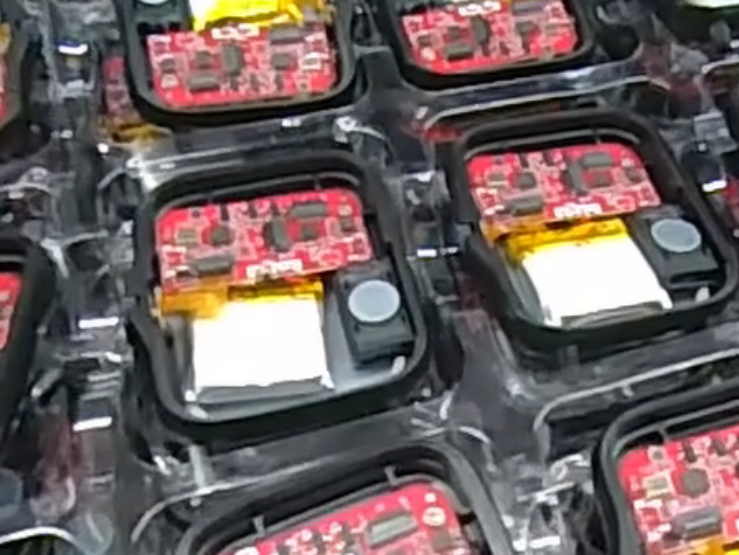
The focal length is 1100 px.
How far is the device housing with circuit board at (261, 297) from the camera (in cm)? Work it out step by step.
Opposite edges: (128, 311), (433, 309)
Actual span ≈ 4.4 cm
Span in pixels = √((433 - 128)² + (311 - 309)²) = 305 px
Depth = focal length · actual span / span in pixels = 1100 · 4.4 / 305 = 15.9 cm
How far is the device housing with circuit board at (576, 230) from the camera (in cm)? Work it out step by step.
Opposite edges: (456, 237), (728, 237)
Actual span ≈ 4.2 cm
Span in pixels = 728 - 456 = 272 px
Depth = focal length · actual span / span in pixels = 1100 · 4.2 / 272 = 17.0 cm
